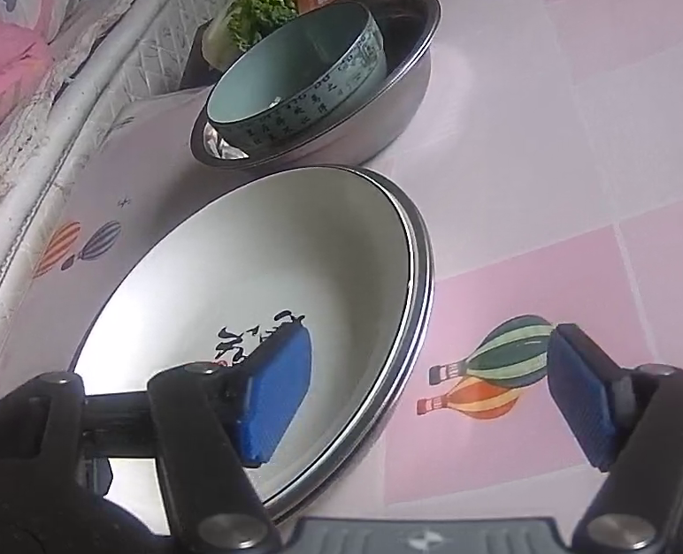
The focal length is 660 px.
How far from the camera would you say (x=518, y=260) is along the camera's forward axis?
0.262 m

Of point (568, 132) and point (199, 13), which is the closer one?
point (568, 132)

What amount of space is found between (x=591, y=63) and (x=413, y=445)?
0.218 m

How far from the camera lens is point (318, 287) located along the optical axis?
29.0cm

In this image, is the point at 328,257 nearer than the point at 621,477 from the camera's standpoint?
No

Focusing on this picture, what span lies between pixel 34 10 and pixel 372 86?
3.108 ft

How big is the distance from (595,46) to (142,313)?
27.7 centimetres

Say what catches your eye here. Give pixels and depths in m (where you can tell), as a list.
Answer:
- teal bowl (298, 87)
- white plate (258, 281): 0.316 m

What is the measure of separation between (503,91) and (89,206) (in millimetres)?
373

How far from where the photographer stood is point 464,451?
0.722ft

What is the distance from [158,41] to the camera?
102.0cm

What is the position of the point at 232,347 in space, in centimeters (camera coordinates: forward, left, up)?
(29.8, 5.0, -3.3)

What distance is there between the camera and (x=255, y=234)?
1.063 feet

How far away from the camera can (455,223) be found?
0.972 feet

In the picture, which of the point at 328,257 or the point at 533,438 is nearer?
the point at 533,438

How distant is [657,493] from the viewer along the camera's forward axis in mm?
63

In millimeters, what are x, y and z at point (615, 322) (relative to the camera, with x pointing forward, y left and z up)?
(218, -95, -18)

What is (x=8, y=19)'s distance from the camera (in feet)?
3.166
